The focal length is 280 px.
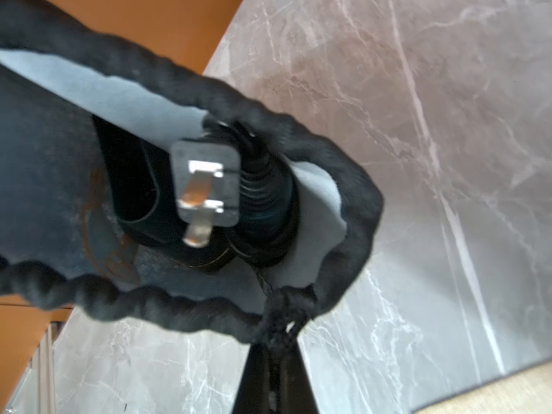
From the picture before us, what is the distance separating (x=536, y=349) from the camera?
0.436ft

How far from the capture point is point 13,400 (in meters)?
0.514

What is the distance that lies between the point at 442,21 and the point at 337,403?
0.863ft

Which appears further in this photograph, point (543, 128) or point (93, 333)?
point (93, 333)

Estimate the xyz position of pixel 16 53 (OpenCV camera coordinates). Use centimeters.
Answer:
(-6.3, -3.5, 6.5)

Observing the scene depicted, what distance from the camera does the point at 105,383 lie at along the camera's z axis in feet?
1.145

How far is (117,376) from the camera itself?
13.34 inches

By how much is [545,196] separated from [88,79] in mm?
204

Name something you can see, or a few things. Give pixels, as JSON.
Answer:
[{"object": "drawstring knot", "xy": [284, 315]}]

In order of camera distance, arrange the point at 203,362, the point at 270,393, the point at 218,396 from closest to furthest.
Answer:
the point at 270,393, the point at 218,396, the point at 203,362

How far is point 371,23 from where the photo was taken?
0.250m

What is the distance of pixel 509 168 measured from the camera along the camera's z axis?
15.7cm

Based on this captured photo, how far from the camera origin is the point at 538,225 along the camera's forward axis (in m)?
0.143

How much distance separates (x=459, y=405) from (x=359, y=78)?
0.723 feet

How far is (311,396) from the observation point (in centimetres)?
7.4

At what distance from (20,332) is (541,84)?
0.744 metres

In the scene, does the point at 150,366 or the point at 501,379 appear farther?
the point at 150,366

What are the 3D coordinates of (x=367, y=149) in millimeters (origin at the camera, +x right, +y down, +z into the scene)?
(72, -43, 217)
